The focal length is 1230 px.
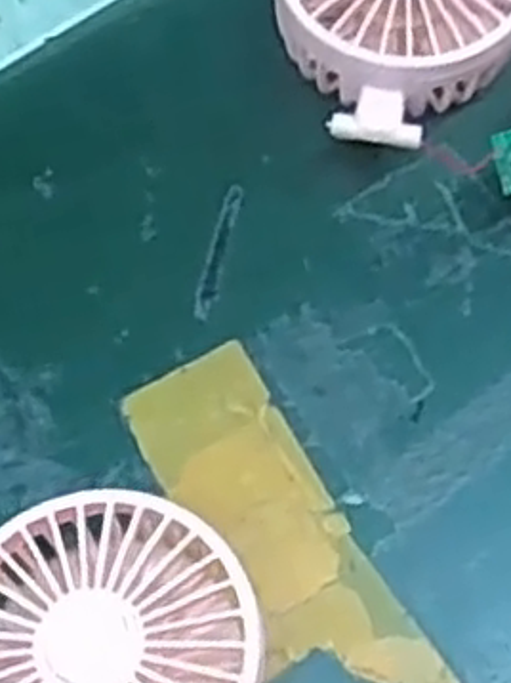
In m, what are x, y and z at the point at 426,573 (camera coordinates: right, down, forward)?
(0.052, 0.071, 0.373)

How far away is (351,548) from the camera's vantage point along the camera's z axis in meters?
0.38

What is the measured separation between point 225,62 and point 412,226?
9.2cm

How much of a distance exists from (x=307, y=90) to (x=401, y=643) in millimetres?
195

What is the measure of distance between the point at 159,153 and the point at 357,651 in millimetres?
184

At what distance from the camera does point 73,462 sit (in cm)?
38.6

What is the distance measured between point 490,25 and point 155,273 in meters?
0.14

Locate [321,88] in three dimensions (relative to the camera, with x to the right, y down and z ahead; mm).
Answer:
(23, -87, 429)

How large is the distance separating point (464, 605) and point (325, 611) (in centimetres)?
4.2

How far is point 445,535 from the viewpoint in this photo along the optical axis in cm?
37.7

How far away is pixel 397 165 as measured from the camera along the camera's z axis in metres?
0.43

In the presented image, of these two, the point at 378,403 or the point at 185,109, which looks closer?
the point at 378,403

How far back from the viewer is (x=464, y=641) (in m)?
0.36

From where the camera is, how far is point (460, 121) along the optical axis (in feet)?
1.42

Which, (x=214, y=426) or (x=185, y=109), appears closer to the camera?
(x=214, y=426)

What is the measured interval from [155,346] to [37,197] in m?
0.07

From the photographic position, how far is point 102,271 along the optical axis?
41.5 cm

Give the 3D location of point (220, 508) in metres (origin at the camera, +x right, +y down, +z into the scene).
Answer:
(-0.011, 0.052, 0.381)

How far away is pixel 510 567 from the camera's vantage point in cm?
37.3

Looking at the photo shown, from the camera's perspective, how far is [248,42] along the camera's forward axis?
0.45 meters
